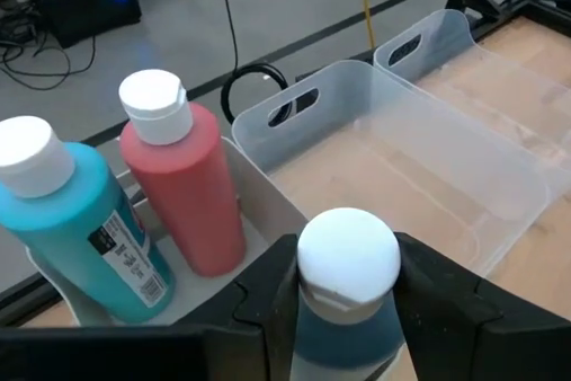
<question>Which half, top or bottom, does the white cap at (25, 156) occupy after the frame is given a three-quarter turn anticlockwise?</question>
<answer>Top</answer>
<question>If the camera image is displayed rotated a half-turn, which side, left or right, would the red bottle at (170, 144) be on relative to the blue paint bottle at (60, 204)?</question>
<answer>Left</answer>
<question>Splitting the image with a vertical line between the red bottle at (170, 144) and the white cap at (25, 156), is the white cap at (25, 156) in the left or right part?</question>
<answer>Left</answer>
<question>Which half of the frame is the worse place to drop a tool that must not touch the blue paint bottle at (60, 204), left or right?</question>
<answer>Left</answer>
